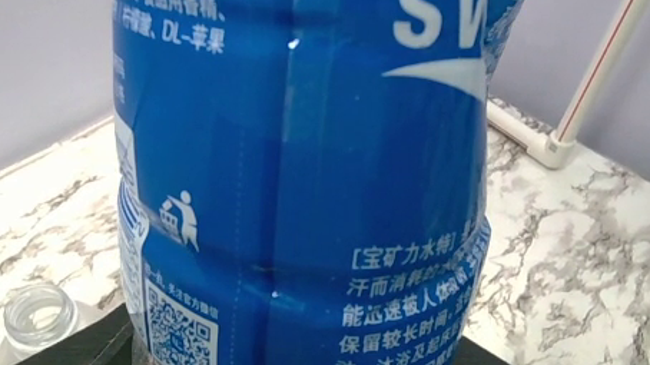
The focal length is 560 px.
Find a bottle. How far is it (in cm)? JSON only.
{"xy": [299, 9], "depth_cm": 5.4}
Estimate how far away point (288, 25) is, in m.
0.054
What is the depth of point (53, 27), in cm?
65.0
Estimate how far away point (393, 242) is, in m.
0.064
